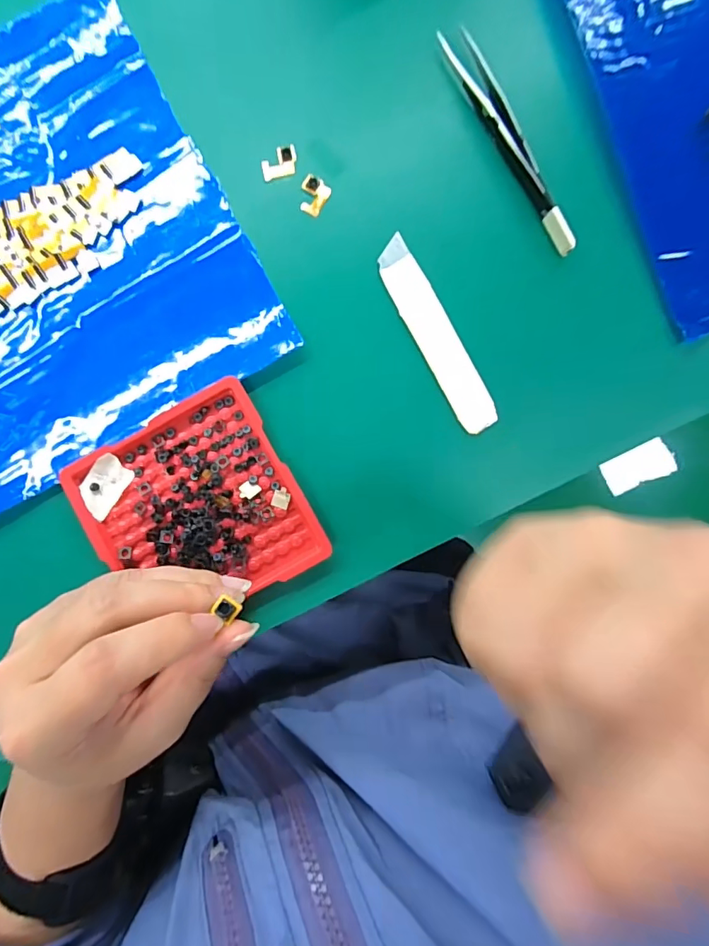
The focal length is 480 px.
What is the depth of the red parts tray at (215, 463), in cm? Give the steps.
Opposite edges: (105, 563), (285, 464)
Real span across the view ≈ 10.1 cm
Span in pixels = √((285 - 105)² + (563 - 464)²) = 205 px
Depth = focal length × real span / span in pixels = 480 × 10.1 / 205 = 23.6 cm
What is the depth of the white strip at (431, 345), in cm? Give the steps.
Opposite edges: (385, 245), (485, 430)
Real span across the view ≈ 10.4 cm
Span in pixels = √((485 - 385)² + (430 - 245)²) = 210 px
Depth = focal length × real span / span in pixels = 480 × 10.4 / 210 = 23.8 cm
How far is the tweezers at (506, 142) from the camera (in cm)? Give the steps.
Opposite edges: (440, 31), (565, 256)
Real span across the view ≈ 12.7 cm
Span in pixels = √((565 - 440)² + (256 - 31)²) = 257 px
Depth = focal length × real span / span in pixels = 480 × 12.7 / 257 = 23.7 cm
